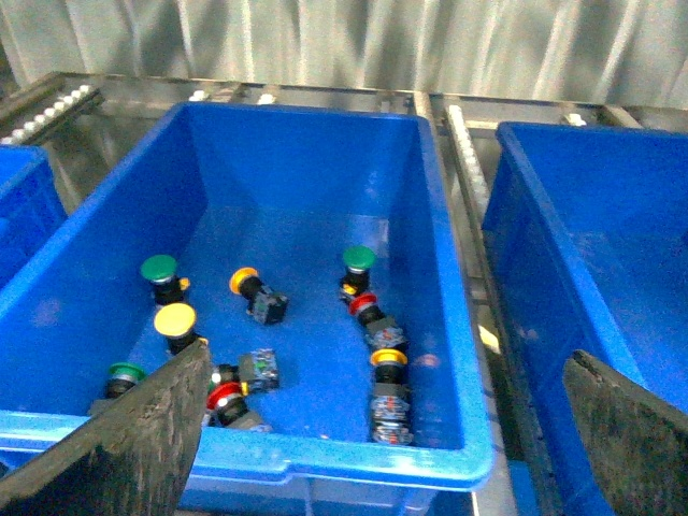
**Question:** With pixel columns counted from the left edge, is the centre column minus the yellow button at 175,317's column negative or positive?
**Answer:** positive

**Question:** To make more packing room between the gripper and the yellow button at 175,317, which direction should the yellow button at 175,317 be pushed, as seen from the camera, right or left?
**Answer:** left

